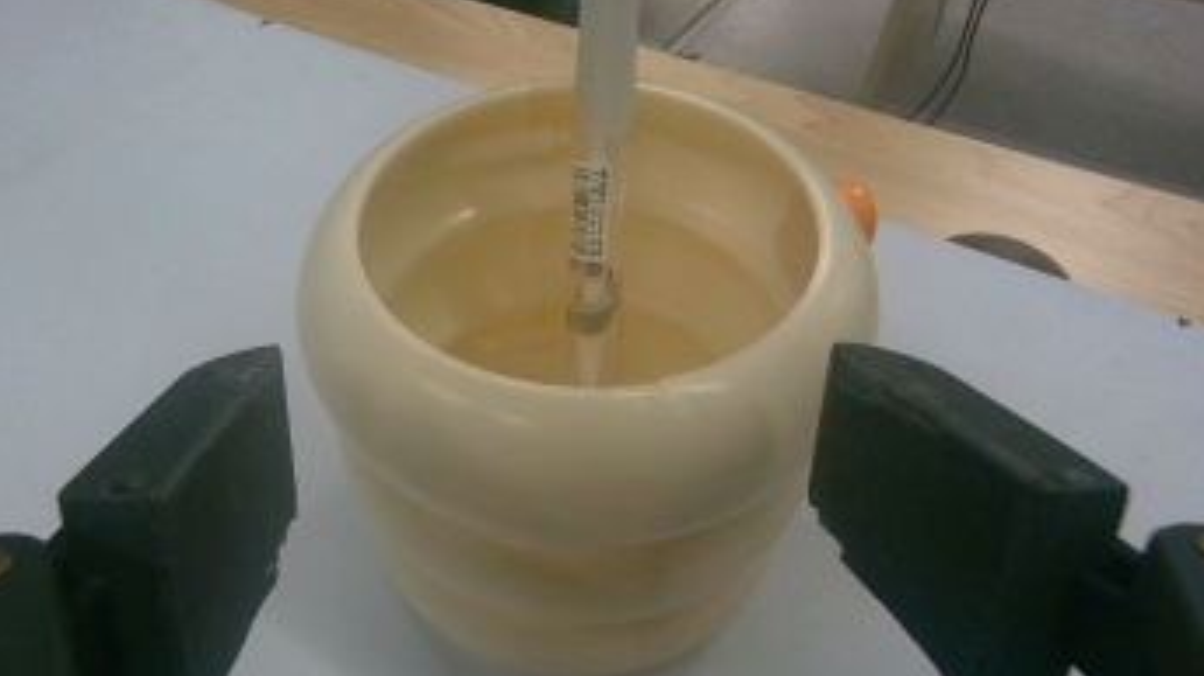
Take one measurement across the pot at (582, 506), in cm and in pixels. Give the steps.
Physical size: about 10.4 cm
Edge pixels: (373, 156), (782, 529)
Apparent size = sqrt((782 - 373)^2 + (529 - 156)^2) = 554 px
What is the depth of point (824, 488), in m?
0.10
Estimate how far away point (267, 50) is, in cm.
36.2
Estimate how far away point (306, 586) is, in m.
0.20
